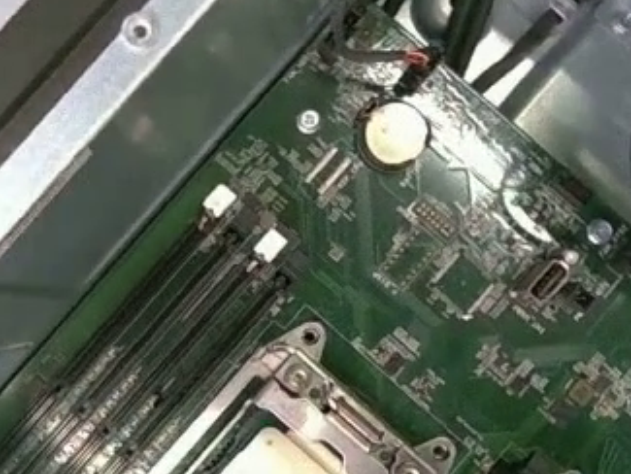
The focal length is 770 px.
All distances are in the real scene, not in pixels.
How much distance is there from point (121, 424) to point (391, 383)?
8.7 cm

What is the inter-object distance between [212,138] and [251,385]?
0.257 feet

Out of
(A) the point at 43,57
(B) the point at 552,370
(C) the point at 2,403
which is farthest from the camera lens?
(B) the point at 552,370

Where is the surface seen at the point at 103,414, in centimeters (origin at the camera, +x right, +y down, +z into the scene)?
(-6.7, 5.7, 23.8)

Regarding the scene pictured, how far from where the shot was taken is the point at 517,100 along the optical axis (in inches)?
10.92

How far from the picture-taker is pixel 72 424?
23.7cm

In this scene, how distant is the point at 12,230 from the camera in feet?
0.33

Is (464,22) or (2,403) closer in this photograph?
(2,403)

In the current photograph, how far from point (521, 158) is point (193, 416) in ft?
0.44

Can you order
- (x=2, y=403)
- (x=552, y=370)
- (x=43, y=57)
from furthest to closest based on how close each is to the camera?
(x=552, y=370) > (x=2, y=403) > (x=43, y=57)

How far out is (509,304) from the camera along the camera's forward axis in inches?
10.12

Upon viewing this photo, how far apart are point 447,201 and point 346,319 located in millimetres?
51

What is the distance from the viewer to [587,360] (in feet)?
0.85

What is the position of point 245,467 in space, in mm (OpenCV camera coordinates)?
(-22, 71, 235)

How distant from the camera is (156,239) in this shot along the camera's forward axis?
0.24 metres

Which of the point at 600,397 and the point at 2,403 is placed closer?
the point at 2,403

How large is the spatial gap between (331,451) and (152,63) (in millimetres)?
167

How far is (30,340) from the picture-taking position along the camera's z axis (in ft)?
0.75

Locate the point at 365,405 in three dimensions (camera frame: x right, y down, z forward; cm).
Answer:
(1.6, 5.4, 24.8)

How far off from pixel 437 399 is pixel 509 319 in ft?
0.11

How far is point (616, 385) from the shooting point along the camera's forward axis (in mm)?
259

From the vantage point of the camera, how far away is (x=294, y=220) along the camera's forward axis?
0.25 m

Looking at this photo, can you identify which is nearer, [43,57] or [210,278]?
[43,57]
